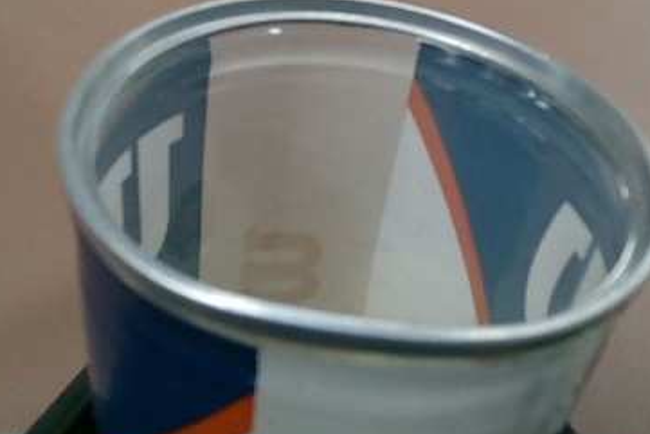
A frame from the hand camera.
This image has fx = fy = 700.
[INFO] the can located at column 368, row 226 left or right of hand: Right.
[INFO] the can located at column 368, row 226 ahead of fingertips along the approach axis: 7 millimeters.
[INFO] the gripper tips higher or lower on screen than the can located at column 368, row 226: Lower.
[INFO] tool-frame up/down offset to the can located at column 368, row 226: Up: 42 millimeters.
